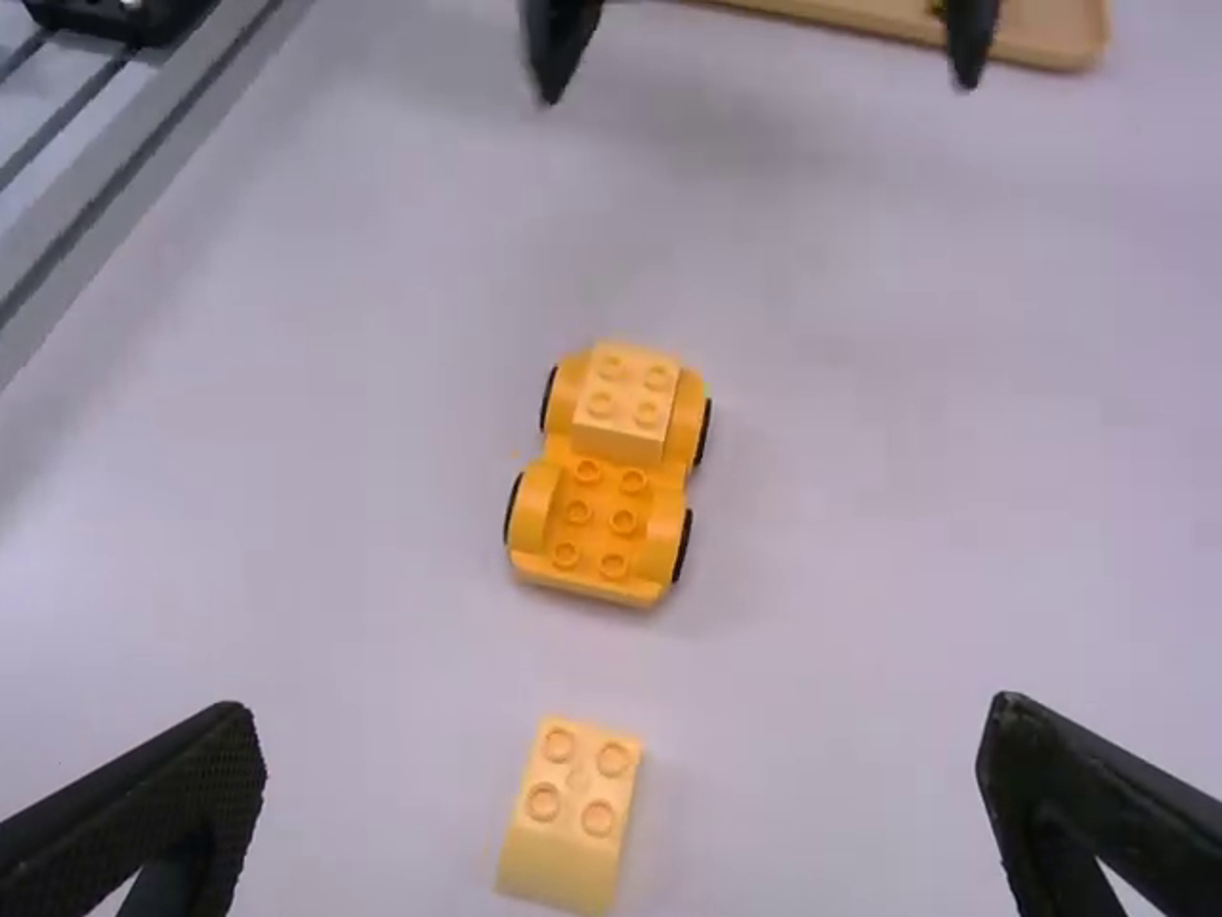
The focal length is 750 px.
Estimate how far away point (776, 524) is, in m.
0.280
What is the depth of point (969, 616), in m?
0.266
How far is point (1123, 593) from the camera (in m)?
0.275
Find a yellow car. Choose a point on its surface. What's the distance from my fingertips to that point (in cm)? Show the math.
Where the fingertips would meet: pixel (618, 742), depth ≈ 9.5 cm
Yellow car: pixel (596, 516), depth ≈ 25.4 cm
Ahead = object depth - fingertip depth = 25.4 - 9.5 = 15.9 cm
Right of the fingertips ≈ -0.6 cm
Down from the fingertips ≈ -1.8 cm
Distance = sqrt(ahead^2 + right^2 + down^2) = sqrt(15.9^2 + (-0.6)^2 + (-1.8)^2) = 16.0 cm
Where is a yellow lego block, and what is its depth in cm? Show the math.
Location: (562, 849)
Opposite edges: (518, 800), (624, 831)
Size in the image = sqrt((624 - 518)^2 + (831 - 800)^2) = 110 px
Physical size ≈ 3.1 cm
Distance = focal length * physical size / size in the image = 750 * 3.1 / 110 = 21.1 cm
